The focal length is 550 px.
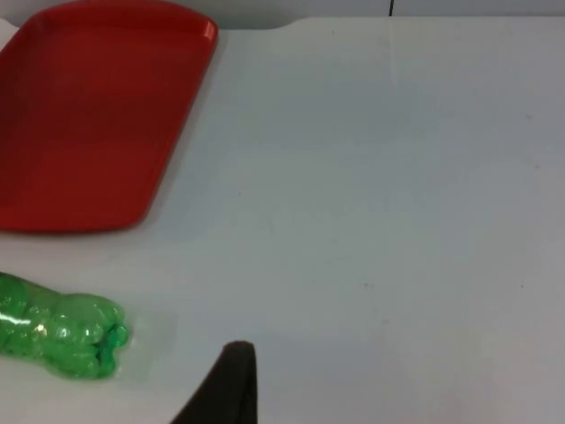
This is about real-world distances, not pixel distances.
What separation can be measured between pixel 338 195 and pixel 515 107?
0.23 m

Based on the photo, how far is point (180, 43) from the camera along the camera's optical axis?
0.70 metres

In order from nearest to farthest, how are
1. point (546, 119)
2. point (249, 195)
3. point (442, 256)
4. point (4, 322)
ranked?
point (4, 322) → point (442, 256) → point (249, 195) → point (546, 119)

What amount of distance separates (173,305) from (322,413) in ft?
0.49

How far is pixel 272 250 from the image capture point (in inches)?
19.04

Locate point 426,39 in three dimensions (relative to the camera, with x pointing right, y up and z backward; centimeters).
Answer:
(17.7, 21.2, -69.0)

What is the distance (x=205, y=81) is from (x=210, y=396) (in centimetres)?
60.0

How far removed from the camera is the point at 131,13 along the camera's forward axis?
71.5 centimetres

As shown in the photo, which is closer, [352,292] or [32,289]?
[32,289]

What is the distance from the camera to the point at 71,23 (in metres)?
0.73

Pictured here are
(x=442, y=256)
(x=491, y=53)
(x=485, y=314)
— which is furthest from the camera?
(x=491, y=53)

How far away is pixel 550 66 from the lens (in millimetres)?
643

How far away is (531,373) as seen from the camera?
15.79 inches

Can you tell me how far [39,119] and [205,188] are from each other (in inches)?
8.71

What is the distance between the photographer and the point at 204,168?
556 millimetres

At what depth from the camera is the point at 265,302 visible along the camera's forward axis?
449mm

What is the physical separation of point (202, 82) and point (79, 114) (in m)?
0.14

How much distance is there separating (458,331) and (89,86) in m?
0.48

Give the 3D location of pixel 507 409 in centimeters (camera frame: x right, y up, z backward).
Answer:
(15.6, -13.8, -38.4)

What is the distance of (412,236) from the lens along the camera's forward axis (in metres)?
0.49

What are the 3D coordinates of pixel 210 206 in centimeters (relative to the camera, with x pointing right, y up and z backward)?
(-6.8, 0.6, -52.2)

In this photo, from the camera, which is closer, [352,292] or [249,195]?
[352,292]

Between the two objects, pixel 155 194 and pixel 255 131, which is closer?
pixel 155 194
